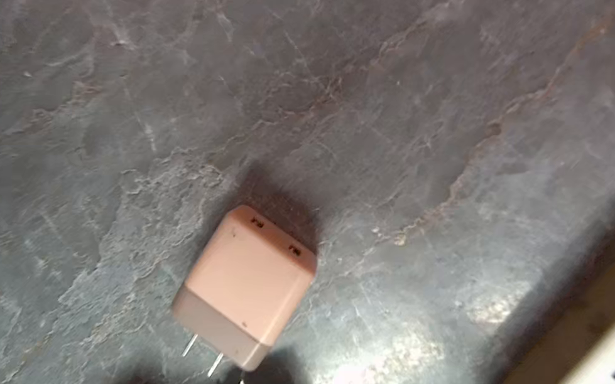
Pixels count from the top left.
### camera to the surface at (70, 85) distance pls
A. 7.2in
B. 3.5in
A

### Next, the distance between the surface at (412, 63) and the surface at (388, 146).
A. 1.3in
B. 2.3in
A

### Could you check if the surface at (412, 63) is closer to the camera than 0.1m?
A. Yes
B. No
B

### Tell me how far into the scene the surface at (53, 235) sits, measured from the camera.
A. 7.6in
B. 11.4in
A

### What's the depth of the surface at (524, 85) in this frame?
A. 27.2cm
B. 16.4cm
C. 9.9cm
B

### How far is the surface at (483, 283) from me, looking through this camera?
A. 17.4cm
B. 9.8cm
A

